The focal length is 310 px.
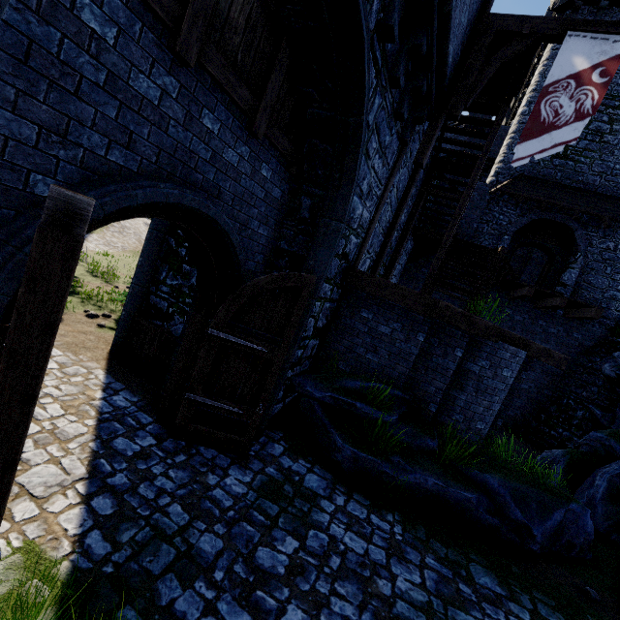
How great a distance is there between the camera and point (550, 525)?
567 centimetres

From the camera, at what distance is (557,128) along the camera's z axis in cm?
636

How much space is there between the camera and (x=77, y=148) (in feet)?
8.75

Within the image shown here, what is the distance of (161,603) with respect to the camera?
10.2 feet

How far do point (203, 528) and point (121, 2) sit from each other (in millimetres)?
5568

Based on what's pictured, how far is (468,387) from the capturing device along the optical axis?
7.70 m

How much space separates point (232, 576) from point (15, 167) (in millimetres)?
4566

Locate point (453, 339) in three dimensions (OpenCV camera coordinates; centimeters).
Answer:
(347, 71, 747)

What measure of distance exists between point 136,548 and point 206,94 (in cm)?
521

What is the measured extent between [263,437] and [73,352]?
464 cm

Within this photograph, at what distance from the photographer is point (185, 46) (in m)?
2.96

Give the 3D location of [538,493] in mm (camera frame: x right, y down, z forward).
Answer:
(4404, 3544, 5984)

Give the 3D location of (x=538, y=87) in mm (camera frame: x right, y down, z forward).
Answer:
(11327, -11038, 15391)

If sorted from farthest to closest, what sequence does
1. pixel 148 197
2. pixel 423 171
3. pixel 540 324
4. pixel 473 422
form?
pixel 540 324 > pixel 423 171 > pixel 473 422 > pixel 148 197

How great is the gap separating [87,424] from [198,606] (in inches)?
128

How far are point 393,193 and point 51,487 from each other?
913 centimetres

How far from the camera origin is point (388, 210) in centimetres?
896

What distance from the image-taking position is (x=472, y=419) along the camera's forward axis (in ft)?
25.6

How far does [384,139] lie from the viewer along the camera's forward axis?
6379 millimetres

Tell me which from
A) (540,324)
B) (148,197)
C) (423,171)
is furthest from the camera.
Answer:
(540,324)

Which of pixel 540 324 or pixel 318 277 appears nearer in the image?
pixel 318 277

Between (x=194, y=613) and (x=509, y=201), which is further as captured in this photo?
(x=509, y=201)

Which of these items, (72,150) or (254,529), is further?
(254,529)
